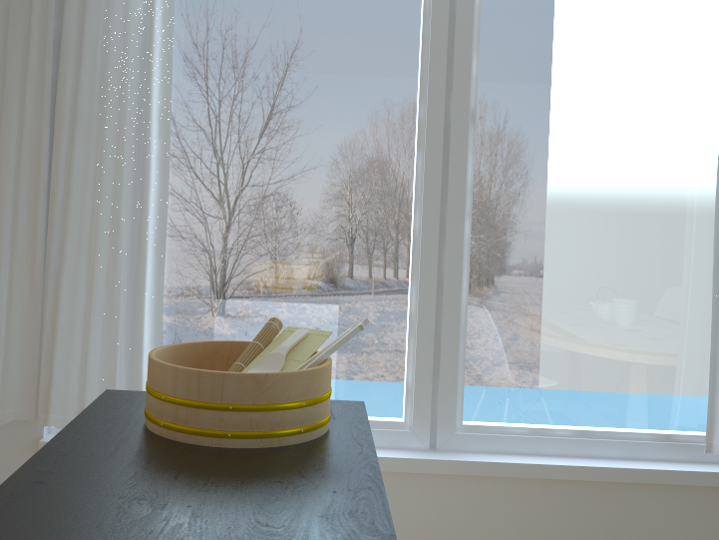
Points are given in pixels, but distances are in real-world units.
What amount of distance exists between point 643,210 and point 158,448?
7.21 feet

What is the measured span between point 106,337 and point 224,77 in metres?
1.00

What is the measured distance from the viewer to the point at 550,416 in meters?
3.28

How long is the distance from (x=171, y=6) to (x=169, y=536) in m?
2.21

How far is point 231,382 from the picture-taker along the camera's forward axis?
1.65 m

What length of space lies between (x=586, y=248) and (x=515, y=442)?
0.74 metres

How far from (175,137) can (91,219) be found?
0.43m

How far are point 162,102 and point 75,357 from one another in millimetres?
913

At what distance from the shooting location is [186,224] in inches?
124

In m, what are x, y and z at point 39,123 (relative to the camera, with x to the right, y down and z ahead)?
(-1.09, -0.50, 2.94)

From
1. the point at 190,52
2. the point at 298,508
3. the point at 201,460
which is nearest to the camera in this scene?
the point at 298,508

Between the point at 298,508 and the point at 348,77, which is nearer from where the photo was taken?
the point at 298,508

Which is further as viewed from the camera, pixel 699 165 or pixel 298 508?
pixel 699 165

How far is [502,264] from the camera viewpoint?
3.23m

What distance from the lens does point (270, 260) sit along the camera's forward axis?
125 inches

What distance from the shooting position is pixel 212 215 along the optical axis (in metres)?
3.16

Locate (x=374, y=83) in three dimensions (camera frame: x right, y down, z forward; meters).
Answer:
(0.05, -0.68, 3.16)

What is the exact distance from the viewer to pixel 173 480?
4.77 ft

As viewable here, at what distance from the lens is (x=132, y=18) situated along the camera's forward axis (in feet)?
9.59

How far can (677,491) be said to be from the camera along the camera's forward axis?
3.23 metres

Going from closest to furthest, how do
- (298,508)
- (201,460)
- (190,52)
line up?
1. (298,508)
2. (201,460)
3. (190,52)

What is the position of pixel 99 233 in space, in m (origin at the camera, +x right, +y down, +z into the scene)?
(-0.88, -0.12, 2.95)
